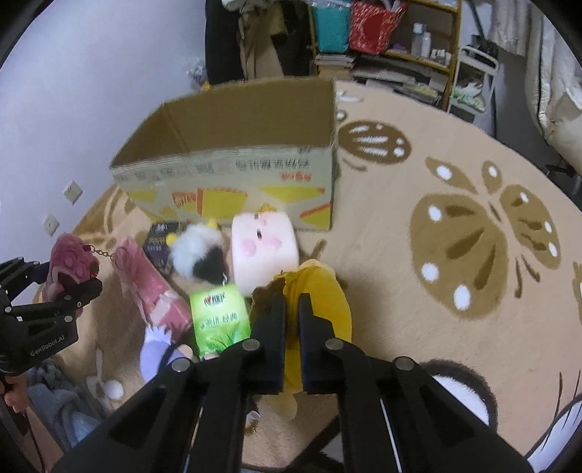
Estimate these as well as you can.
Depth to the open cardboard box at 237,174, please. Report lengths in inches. It's 7.0 in away.
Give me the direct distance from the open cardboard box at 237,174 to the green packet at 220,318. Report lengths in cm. roughly 12.1 cm
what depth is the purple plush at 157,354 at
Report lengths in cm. I'd say 14.2 cm.
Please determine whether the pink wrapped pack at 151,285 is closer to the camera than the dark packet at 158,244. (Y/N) Y
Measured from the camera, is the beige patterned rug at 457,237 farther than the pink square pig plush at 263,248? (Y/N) Y
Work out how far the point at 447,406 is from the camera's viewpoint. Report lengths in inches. About 1.6 in from the camera.
